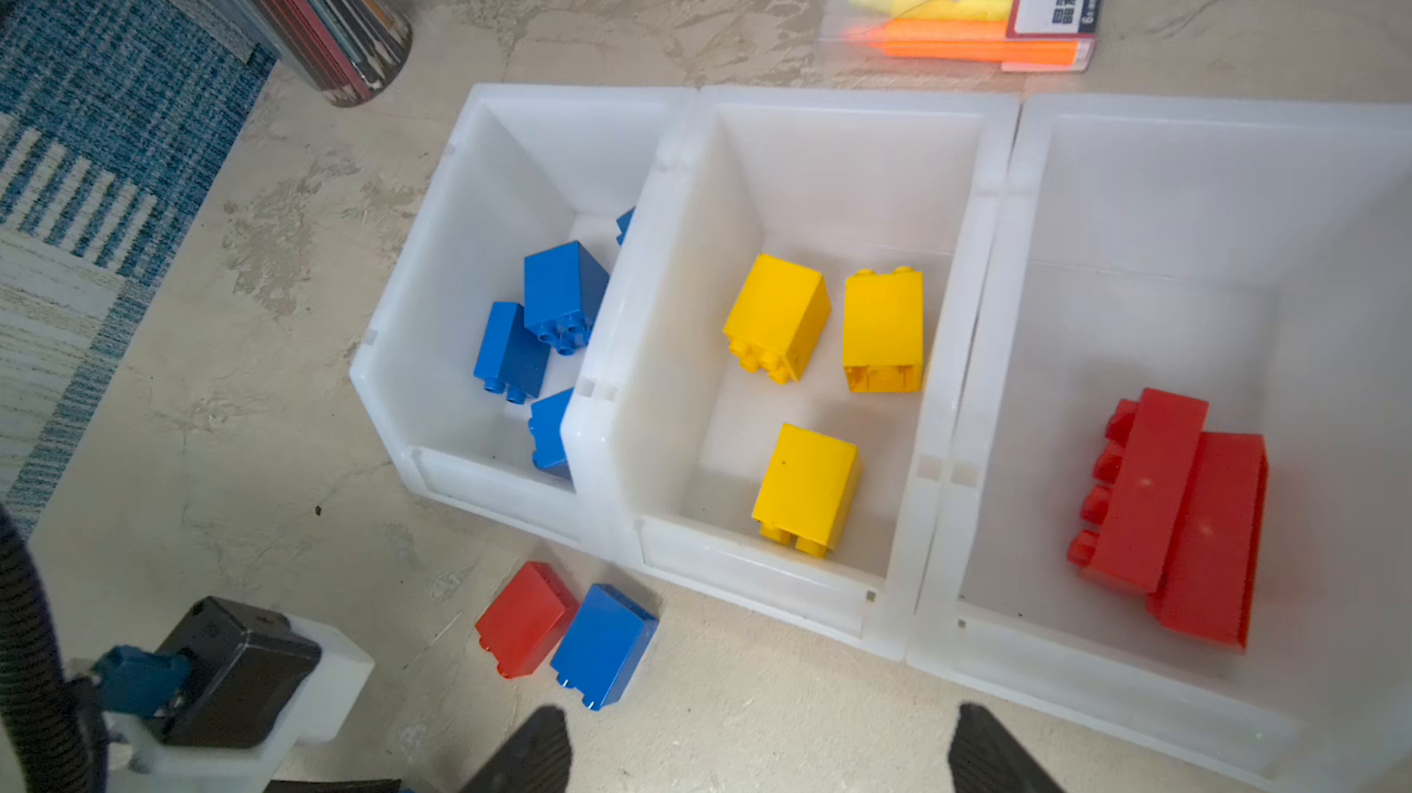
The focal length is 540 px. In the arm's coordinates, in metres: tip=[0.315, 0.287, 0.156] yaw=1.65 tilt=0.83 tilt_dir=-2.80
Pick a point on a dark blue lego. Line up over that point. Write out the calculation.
Dark blue lego: pixel (509, 365)
Spot straight below the gripper: (846, 678)
Offset right in the picture ≈ -0.158 m
Offset up in the picture ≈ 0.137 m
Picture right, in the arm's axes = (cos(yaw), sin(yaw)) = (cos(1.65), sin(1.65)) = (-0.079, 0.997)
Picture up, in the arm's axes = (-sin(yaw), cos(yaw)) = (-0.997, -0.079)
Move = offset right × picture right + offset up × picture up = -0.158 × (-0.079, 0.997) + 0.137 × (-0.997, -0.079) = (-0.124, -0.168) m
New position = tip + move = (0.315, 0.287) + (-0.124, -0.168) = (0.191, 0.119) m
Length of the move = √((-0.124)² + (-0.168)²) = 0.209 m
Lined up before moving (within 0.02 m)? 0.209 ≥ 0.02, so no
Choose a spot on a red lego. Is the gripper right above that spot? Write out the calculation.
Red lego: pixel (531, 614)
Spot straight below the gripper: (846, 678)
Offset right in the picture ≈ -0.143 m
Offset up in the picture ≈ 0.024 m
Picture right, in the arm's axes = (cos(yaw), sin(yaw)) = (cos(1.65), sin(1.65)) = (-0.079, 0.997)
Picture up, in the arm's axes = (-sin(yaw), cos(yaw)) = (-0.997, -0.079)
Move = offset right × picture right + offset up × picture up = -0.143 × (-0.079, 0.997) + 0.024 × (-0.997, -0.079) = (-0.013, -0.144) m
New position = tip + move = (0.315, 0.287) + (-0.013, -0.144) = (0.302, 0.143) m
Length of the move = √((-0.013)² + (-0.144)²) = 0.145 m
Lined up (within 0.02 m)? 0.145 ≥ 0.02, so no
